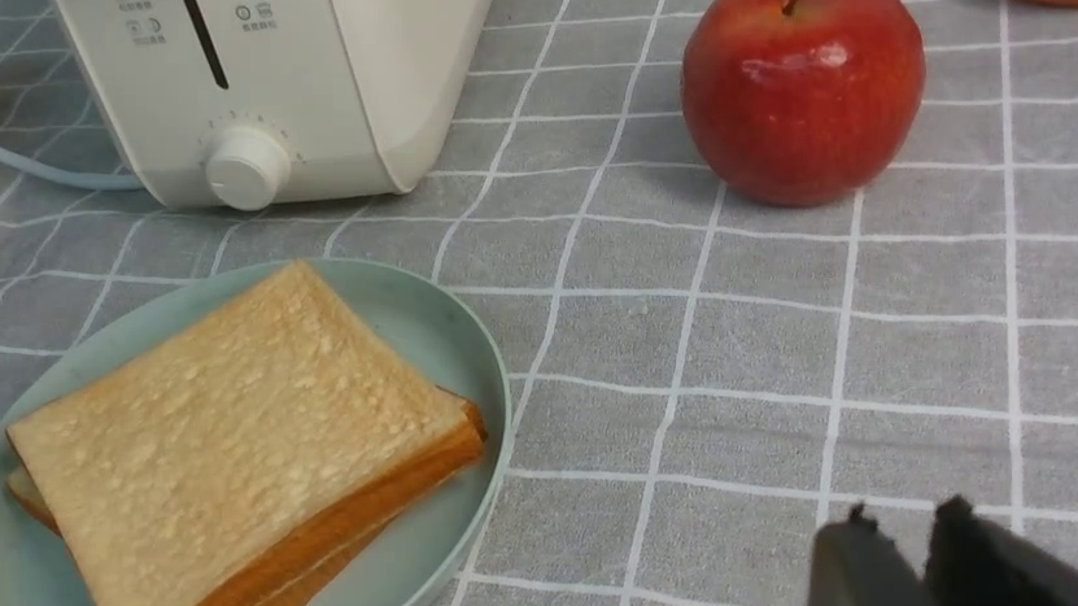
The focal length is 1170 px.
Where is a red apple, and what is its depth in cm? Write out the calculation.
Location: (806, 44)
Edge pixels: (681, 79), (923, 89)
Span in pixels = sqrt((923 - 681)^2 + (89 - 79)^2) = 242 px
Actual span ≈ 7.8 cm
Distance from the camera = focal length * actual span / span in pixels = 1170 * 7.8 / 242 = 37.7 cm
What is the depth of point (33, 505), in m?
0.389
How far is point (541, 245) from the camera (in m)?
0.430
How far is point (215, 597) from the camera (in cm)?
31.6
